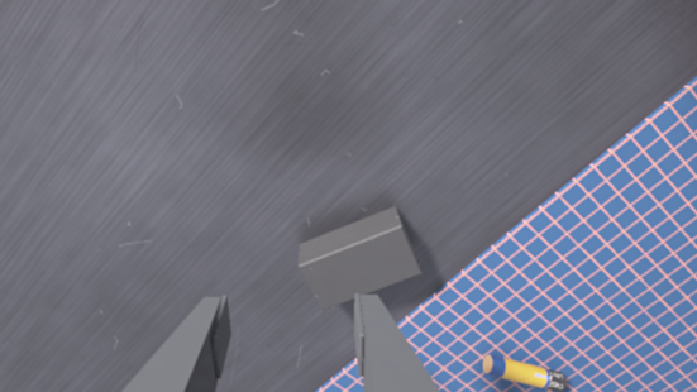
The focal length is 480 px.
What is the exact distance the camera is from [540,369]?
0.873ft

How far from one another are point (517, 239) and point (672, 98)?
0.088 metres

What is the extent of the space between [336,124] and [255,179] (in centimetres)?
4.5

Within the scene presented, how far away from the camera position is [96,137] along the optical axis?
20.8cm

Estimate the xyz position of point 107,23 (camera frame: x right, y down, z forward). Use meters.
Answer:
(-0.097, -0.069, 0.189)

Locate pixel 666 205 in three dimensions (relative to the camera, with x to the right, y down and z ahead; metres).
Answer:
(0.149, 0.004, 0.234)

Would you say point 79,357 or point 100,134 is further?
point 79,357

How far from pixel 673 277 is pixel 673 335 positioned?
39 millimetres

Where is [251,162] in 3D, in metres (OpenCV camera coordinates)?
(-0.044, -0.015, 0.217)

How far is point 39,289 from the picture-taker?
23.8cm

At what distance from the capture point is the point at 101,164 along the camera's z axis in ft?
0.699

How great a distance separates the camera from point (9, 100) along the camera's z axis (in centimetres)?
19.9

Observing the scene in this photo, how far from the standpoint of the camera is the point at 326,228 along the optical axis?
23.3cm

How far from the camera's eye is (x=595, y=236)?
239 millimetres

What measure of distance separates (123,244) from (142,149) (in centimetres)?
5.1

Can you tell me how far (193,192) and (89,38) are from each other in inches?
3.03

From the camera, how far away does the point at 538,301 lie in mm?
254

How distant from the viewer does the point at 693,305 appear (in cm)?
26.0

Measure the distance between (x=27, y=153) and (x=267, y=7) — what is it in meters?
0.126
